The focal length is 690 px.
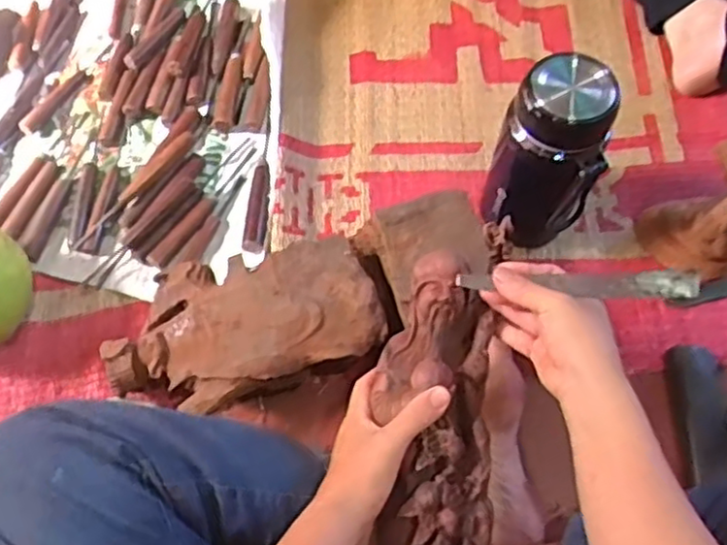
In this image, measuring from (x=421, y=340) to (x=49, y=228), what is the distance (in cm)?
46.9

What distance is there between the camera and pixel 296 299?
653mm

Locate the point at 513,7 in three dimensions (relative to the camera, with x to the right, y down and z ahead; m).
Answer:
(0.200, -0.352, 0.915)

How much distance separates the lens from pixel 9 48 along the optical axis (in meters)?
0.851

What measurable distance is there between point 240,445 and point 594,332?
0.896ft

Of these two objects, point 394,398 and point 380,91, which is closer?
point 394,398

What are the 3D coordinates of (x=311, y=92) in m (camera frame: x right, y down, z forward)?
(-0.065, -0.222, 0.850)

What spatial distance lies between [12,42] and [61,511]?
2.142 feet

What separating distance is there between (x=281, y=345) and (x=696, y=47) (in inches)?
23.98

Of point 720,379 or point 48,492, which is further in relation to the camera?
point 720,379

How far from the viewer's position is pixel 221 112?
82.3 cm

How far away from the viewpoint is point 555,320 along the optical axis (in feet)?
1.609

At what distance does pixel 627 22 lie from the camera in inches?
36.14

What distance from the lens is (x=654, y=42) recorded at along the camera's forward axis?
89.8cm

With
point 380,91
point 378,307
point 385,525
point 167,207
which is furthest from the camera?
point 380,91

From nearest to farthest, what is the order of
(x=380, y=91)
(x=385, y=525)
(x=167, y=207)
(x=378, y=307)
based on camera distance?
(x=385, y=525) < (x=378, y=307) < (x=167, y=207) < (x=380, y=91)

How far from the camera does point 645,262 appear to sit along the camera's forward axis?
30.10 inches

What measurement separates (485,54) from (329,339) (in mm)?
470

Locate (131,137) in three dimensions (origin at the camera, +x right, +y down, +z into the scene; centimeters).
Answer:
(-27.6, -16.1, 82.0)

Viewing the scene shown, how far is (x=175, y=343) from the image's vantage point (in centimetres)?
64.3

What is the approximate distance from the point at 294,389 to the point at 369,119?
35.0 centimetres

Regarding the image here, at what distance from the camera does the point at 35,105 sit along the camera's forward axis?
2.729ft

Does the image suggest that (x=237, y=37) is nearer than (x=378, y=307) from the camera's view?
No
